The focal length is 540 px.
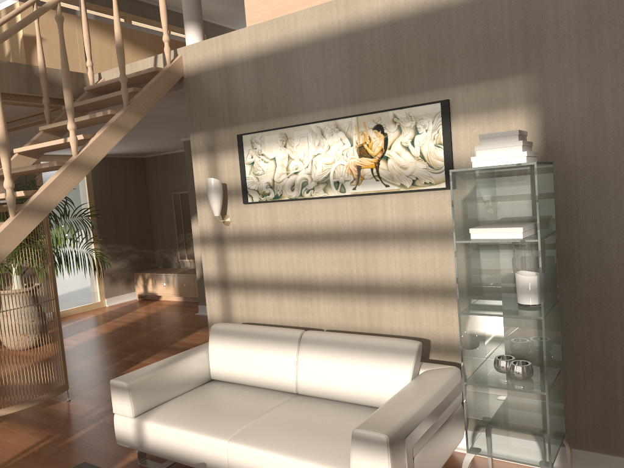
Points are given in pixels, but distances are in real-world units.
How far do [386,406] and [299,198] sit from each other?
1578mm

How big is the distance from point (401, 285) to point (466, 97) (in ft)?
3.72

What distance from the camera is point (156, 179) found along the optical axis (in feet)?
30.3

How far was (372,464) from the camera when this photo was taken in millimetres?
2173

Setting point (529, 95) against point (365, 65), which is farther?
point (365, 65)

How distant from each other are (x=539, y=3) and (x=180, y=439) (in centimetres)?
285

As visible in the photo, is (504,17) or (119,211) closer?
(504,17)

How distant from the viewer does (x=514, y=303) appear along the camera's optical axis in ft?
8.15

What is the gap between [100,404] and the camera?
4328 millimetres

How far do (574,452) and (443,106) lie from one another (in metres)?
1.94

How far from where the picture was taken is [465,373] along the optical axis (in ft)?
8.04

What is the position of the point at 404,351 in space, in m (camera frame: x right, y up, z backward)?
(0.48, -0.61, -2.79)

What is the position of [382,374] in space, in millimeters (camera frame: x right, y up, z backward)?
(368, -734, -2824)

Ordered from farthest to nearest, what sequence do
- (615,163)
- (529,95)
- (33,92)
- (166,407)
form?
(33,92) > (166,407) > (529,95) > (615,163)

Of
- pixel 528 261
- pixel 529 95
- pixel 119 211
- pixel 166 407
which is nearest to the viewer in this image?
pixel 528 261

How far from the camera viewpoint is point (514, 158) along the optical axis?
226cm

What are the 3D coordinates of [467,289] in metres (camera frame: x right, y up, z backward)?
(0.72, -0.26, -2.50)

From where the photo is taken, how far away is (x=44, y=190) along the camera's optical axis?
3.12 meters

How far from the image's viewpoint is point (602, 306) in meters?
2.65

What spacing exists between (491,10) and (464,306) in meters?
1.53

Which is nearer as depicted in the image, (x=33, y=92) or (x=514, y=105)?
(x=514, y=105)

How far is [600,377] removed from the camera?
2696 millimetres

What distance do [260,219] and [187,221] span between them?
5.40 metres
